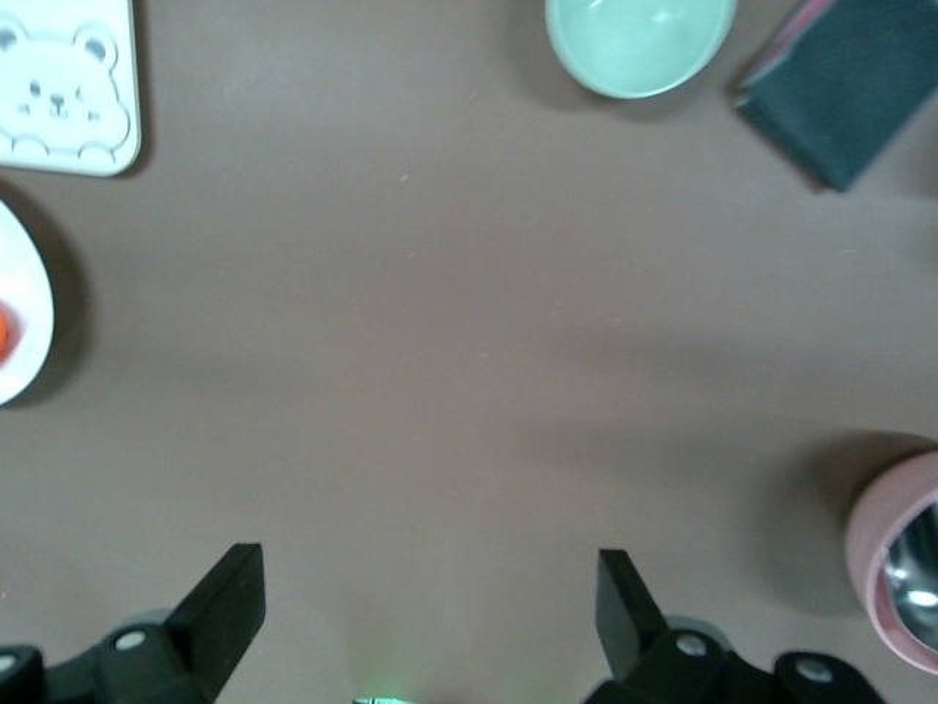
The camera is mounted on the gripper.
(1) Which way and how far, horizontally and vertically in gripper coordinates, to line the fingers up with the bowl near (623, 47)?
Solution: right: 4.9 inches and up: 10.1 inches
